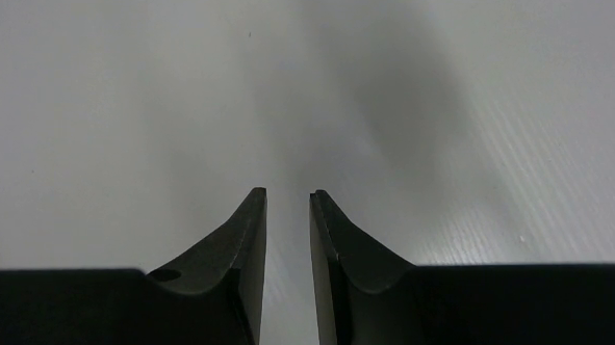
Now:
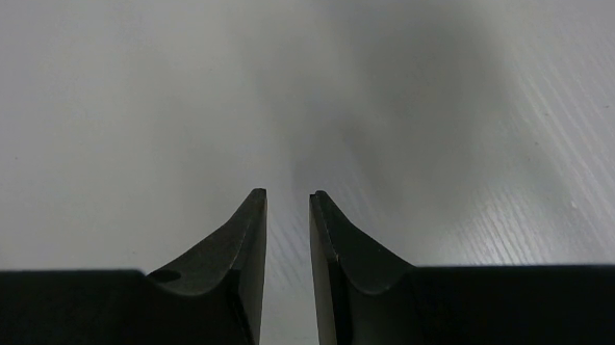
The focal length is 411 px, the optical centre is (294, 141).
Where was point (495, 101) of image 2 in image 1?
[463, 150]
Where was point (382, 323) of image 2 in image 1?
on the gripper
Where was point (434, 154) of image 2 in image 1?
[412, 191]
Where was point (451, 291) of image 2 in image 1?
on the gripper
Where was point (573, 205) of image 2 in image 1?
[522, 239]
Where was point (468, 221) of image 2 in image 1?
[437, 249]
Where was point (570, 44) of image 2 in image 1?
[523, 109]
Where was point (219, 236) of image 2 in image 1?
on the gripper
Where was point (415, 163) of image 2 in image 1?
[396, 198]
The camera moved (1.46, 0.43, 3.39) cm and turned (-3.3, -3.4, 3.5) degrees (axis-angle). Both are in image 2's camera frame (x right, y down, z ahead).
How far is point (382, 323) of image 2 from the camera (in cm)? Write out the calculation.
Match in image 1: it moves with the camera, so can't triangulate
Depth ≈ 4.9 cm
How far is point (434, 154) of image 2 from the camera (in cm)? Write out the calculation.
Match in image 1: (412, 191)
Lens distortion: small
Without the rotation = (412, 191) rotated by (3.3, 3.4, -3.5) degrees = (440, 160)
Disparity in x = 440 − 434 = 6 px, too small to triangulate
Depth ≈ 18.5 cm
